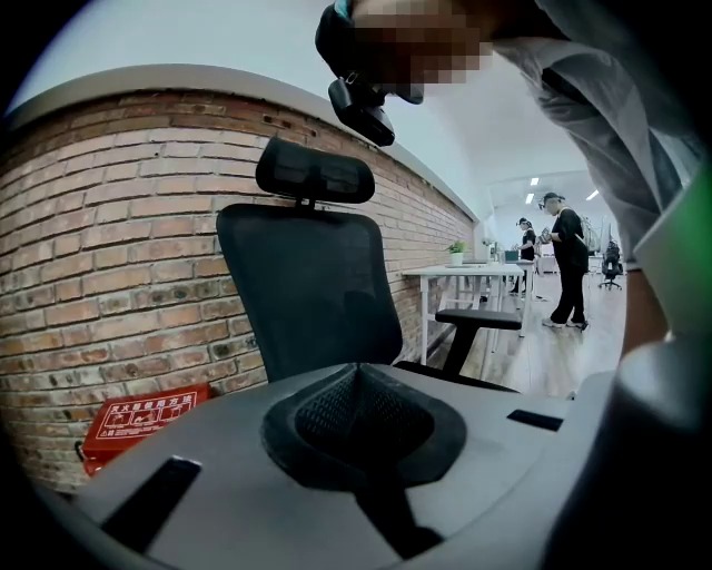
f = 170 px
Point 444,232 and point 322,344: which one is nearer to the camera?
point 322,344

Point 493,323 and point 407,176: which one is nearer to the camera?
point 493,323

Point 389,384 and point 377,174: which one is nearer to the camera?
point 389,384

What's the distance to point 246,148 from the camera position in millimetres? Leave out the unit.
372

